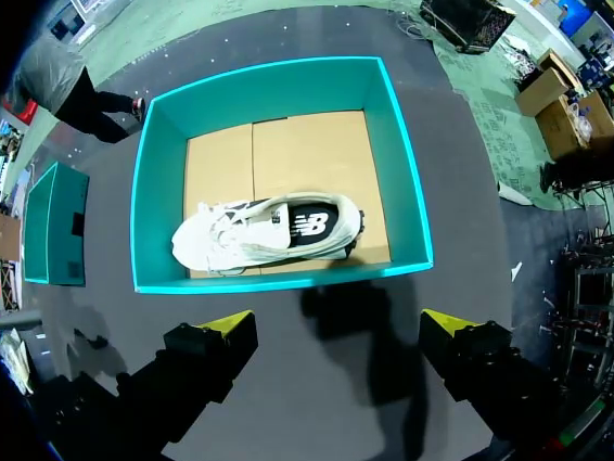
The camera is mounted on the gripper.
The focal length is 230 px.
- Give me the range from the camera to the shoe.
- 26.9 centimetres.
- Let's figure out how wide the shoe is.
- 8.0 centimetres.
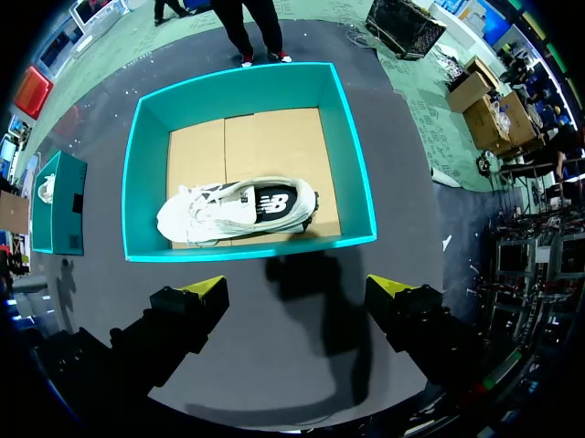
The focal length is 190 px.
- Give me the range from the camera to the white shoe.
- 27.1 centimetres.
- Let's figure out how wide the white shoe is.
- 7.9 centimetres.
